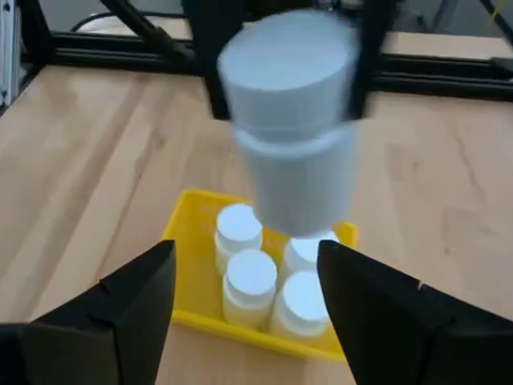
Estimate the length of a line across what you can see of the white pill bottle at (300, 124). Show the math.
Physical size: about 3.6 cm
Edges: (233, 124), (355, 124)
Size in pixels = 355 - 233 = 122 px
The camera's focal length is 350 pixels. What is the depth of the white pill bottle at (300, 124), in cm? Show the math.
Depth = focal length * physical size / size in pixels = 350 * 3.6 / 122 = 10.3 cm
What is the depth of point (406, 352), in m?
0.064
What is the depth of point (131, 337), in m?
0.067
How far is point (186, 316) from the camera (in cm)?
24.8
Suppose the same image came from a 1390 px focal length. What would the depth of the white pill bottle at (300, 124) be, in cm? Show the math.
Depth = focal length * physical size / size in pixels = 1390 * 3.6 / 122 = 41.0 cm
